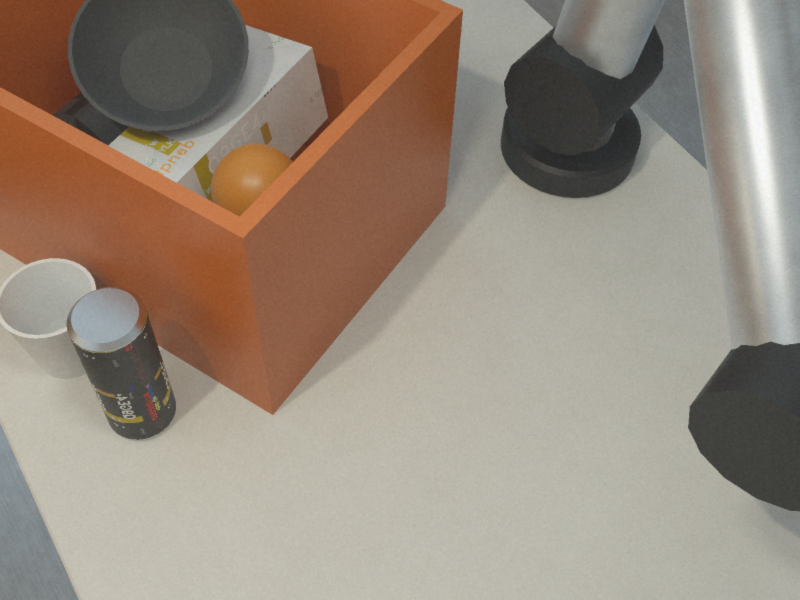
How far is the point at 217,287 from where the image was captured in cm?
66.6

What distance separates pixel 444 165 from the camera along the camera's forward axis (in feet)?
2.79

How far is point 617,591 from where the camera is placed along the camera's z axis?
0.70m

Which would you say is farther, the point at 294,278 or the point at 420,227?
the point at 420,227

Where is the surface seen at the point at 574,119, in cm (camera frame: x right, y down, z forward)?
(14.8, -15.3, 83.9)

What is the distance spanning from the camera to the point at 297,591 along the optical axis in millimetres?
694

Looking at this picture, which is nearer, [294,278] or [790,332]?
[790,332]

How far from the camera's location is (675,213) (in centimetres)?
90.6

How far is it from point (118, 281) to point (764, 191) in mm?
469

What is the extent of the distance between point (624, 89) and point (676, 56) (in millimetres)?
1403

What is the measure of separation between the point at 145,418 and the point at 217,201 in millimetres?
170

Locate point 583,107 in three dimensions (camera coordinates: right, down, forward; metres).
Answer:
(0.153, -0.160, 0.823)

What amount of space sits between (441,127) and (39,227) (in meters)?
0.33

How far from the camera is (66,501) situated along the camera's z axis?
2.391 ft

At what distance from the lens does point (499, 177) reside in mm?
927

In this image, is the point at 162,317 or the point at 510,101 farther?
the point at 510,101

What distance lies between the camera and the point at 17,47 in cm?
86.8
